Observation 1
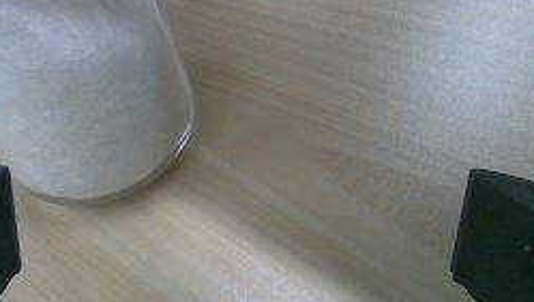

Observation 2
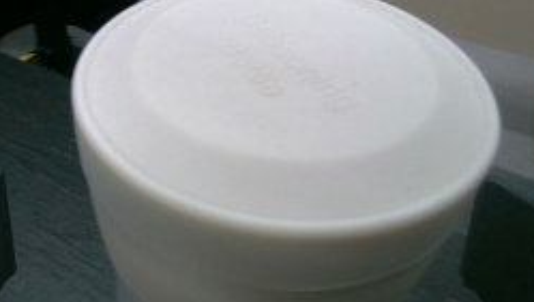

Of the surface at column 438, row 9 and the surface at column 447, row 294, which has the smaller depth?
The surface at column 447, row 294.

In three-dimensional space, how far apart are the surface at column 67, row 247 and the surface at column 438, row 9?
135.9cm.

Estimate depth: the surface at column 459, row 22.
147.6cm.

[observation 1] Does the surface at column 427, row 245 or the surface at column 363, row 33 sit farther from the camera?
The surface at column 363, row 33.

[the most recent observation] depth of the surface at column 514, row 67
209.6cm.

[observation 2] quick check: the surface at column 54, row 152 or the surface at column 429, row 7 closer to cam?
The surface at column 54, row 152.

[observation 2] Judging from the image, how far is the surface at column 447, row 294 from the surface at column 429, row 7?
122.1cm.

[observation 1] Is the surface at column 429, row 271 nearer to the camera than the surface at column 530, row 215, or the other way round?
The surface at column 530, row 215.

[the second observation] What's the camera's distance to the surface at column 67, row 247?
40.3cm.

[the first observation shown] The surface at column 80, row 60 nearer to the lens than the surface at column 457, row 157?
Yes.

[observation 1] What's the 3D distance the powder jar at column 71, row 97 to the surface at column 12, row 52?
1.6cm.

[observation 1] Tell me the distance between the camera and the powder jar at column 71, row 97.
10.1cm.

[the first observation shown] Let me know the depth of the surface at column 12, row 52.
9.2cm.

